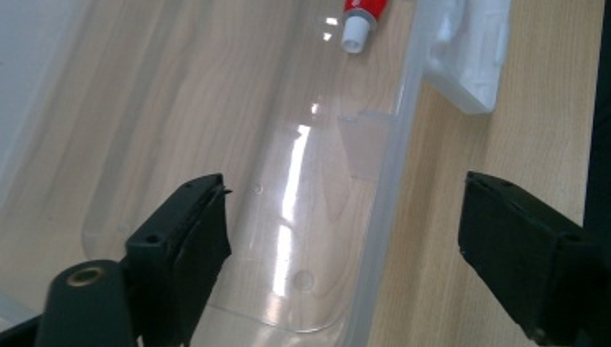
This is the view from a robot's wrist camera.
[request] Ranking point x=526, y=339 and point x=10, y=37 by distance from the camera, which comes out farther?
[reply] point x=10, y=37
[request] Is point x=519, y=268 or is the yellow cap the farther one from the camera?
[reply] not visible
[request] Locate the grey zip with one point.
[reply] grey zip not visible
